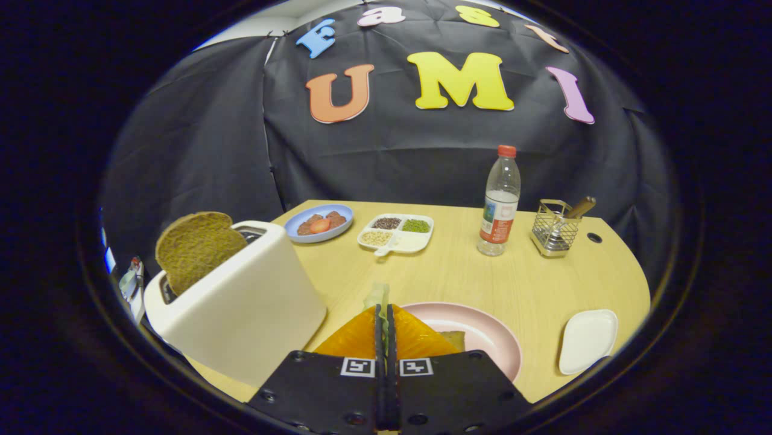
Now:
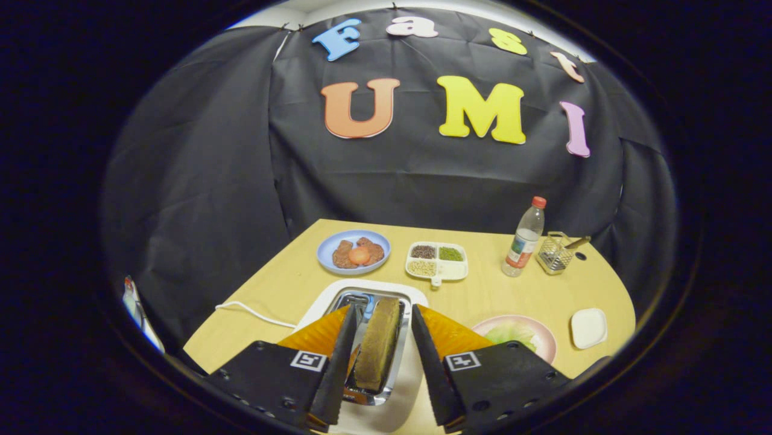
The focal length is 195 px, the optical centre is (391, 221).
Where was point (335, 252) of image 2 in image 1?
[302, 224]
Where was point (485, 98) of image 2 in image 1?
[459, 68]
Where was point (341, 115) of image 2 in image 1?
[323, 103]
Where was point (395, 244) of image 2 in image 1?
[361, 217]
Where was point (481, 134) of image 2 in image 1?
[461, 103]
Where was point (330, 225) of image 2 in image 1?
[313, 203]
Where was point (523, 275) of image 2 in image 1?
[506, 255]
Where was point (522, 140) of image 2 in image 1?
[510, 106]
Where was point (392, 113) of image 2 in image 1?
[368, 95]
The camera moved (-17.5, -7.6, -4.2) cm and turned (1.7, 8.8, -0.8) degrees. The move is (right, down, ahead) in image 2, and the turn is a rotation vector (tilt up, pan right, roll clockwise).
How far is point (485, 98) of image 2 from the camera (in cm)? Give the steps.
In image 1: (459, 68)
Lens distortion: too large to triangulate
Depth by eye ≈ 53.9 cm
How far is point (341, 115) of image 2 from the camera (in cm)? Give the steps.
In image 1: (323, 103)
Lens distortion: too large to triangulate
Depth by eye ≈ 64.7 cm
